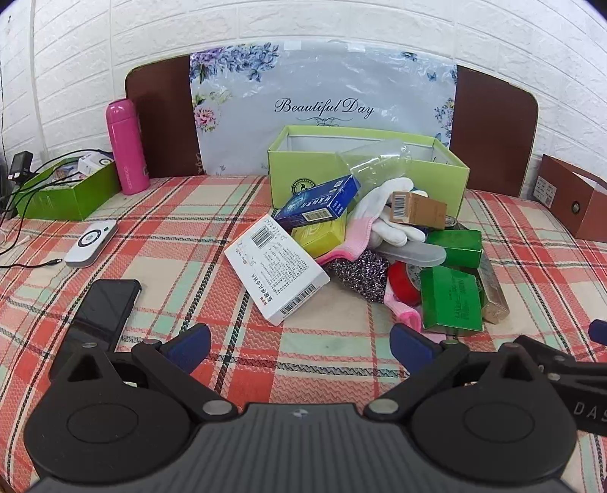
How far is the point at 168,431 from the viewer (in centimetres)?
4.8

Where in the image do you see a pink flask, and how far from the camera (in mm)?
[126,148], 444 mm

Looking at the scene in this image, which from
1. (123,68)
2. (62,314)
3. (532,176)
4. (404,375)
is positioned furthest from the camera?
(532,176)

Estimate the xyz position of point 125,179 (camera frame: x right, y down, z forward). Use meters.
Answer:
(-0.349, -0.155, 0.474)

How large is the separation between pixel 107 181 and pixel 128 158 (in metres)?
0.066

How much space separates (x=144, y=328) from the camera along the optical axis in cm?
23.7

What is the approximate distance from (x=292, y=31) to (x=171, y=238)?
1.323ft

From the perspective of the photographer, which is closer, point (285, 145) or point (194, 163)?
point (285, 145)

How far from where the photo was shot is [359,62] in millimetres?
384

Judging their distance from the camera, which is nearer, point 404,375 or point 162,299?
point 404,375

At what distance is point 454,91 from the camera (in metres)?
0.386

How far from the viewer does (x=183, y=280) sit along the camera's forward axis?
29.3 cm

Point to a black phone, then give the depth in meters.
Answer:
[102,307], 0.244 meters

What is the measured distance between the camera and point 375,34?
1.197 feet

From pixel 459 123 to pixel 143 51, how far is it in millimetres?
638

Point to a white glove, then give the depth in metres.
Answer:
(371, 203), 0.281 metres

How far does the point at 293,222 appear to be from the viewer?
32.8cm

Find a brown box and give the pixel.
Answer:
[569, 200]

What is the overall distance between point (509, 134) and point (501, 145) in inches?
1.33

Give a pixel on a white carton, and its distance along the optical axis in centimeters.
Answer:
(276, 265), 26.4 centimeters

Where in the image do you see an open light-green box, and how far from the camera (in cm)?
(288, 167), 35.8 cm

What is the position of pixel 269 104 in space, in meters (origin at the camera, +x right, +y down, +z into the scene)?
(-0.053, -0.268, 0.445)

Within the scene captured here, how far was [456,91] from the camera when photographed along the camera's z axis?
386 mm
